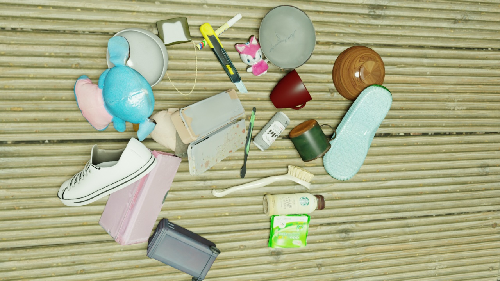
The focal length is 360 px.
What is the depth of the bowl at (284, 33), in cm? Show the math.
Endpoints: (287, 5), (287, 69)
True size ≈ 15.9 cm
Apparent size = 69 - 5 = 64 px
Distance from the camera = focal length * true size / apparent size = 360 * 15.9 / 64 = 89.4 cm
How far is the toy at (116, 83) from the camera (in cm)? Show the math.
Endpoints: (108, 40), (153, 128)
True size ≈ 21.4 cm
Apparent size = sqrt((153 - 108)^2 + (128 - 40)^2) = 99 px
Distance from the camera = focal length * true size / apparent size = 360 * 21.4 / 99 = 77.8 cm
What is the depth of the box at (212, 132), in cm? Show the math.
Endpoints: (178, 136), (244, 110)
True size ≈ 16.3 cm
Apparent size = sqrt((244 - 178)^2 + (136 - 110)^2) = 71 px
Distance from the camera = focal length * true size / apparent size = 360 * 16.3 / 71 = 82.6 cm
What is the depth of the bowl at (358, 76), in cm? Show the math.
Endpoints: (354, 45), (354, 100)
True size ≈ 14.3 cm
Apparent size = 100 - 45 = 55 px
Distance from the camera = focal length * true size / apparent size = 360 * 14.3 / 55 = 93.6 cm
